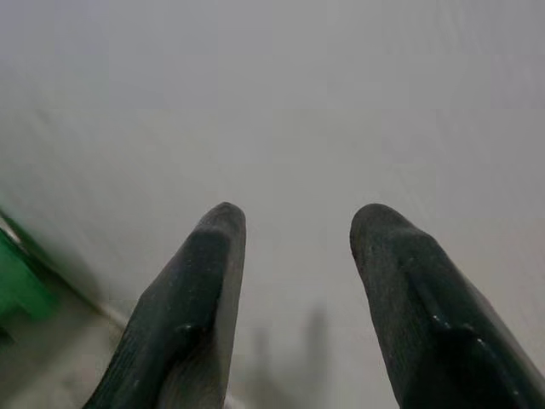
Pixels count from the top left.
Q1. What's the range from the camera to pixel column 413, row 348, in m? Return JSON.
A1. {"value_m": 0.063}

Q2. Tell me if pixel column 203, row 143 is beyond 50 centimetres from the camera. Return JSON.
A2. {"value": false}

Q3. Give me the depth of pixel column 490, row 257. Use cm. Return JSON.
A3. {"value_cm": 14.1}

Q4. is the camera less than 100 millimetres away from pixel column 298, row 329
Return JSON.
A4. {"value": false}

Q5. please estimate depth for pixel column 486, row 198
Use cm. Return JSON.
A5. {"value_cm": 12.9}

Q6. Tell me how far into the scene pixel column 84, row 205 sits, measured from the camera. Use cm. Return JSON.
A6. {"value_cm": 44.0}

